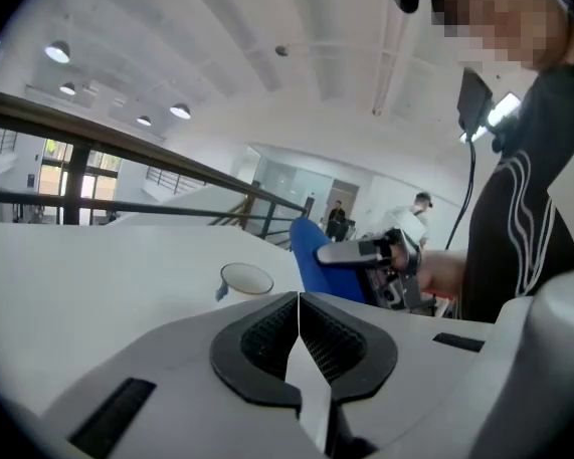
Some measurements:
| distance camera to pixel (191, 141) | 421 cm. |
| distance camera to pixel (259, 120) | 331 cm. |
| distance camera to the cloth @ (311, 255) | 19 cm. |
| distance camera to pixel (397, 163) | 245 cm. |
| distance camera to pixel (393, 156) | 246 cm. |
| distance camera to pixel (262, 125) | 330 cm. |
